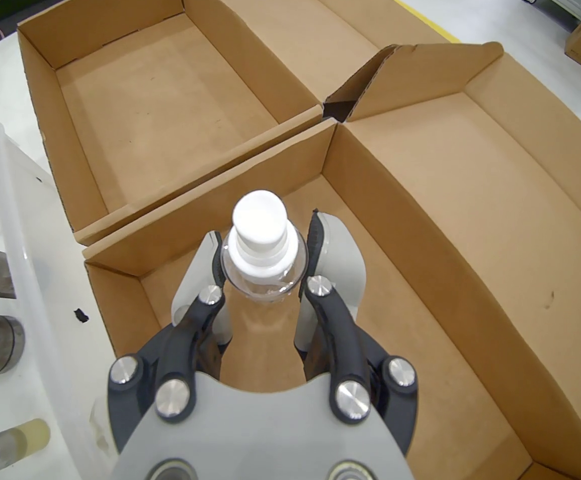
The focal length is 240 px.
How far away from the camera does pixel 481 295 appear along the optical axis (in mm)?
160

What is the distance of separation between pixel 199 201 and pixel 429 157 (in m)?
0.183

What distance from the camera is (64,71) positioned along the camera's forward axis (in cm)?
27.4

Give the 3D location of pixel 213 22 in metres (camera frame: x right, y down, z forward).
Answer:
(-0.091, -0.258, 0.259)

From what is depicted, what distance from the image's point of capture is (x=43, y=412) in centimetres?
17.4

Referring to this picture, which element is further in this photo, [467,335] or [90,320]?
[467,335]

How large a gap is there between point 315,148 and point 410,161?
0.074 m

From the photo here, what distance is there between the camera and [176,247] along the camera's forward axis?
201 millimetres

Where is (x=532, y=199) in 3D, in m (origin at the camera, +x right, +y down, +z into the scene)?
(0.220, -0.037, 0.214)

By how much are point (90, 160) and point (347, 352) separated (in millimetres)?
310

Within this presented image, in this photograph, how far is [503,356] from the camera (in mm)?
166

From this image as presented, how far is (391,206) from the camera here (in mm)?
189

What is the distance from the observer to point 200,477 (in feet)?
0.147

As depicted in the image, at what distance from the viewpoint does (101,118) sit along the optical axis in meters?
0.253

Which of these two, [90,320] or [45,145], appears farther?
[45,145]

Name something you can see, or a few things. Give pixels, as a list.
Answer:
- yellowish bolt (10,442)
- white cap (259,221)

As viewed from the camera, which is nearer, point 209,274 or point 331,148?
point 209,274

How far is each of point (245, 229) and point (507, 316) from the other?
0.570ft
